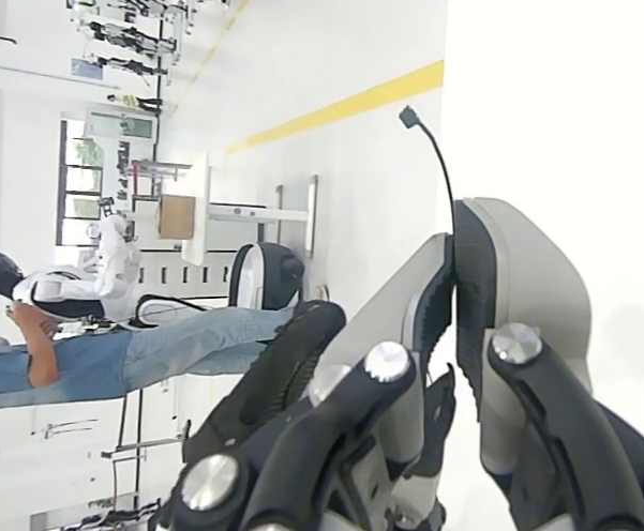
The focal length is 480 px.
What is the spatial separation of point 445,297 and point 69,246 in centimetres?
673.8

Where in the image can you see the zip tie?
[439, 166]

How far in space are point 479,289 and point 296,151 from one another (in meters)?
3.131

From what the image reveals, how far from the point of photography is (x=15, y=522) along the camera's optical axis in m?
6.075

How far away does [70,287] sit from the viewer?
8.879ft

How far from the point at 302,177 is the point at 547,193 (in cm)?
274.4

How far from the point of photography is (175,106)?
21.116 ft

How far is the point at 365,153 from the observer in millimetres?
2220

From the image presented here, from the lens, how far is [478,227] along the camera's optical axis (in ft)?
0.354

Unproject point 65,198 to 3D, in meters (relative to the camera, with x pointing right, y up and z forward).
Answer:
(-2.699, 0.792, 6.256)

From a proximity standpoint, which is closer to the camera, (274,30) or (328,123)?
(328,123)

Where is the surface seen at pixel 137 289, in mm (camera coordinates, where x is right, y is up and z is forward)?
(-910, -110, 2896)

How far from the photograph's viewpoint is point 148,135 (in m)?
6.429

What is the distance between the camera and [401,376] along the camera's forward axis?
3.37 inches

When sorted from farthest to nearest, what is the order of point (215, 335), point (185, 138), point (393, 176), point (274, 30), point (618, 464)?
point (185, 138) → point (274, 30) → point (215, 335) → point (393, 176) → point (618, 464)

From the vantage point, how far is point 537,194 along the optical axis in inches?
13.53

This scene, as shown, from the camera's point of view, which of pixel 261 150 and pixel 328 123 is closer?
pixel 328 123

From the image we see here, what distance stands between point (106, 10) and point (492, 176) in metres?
6.504
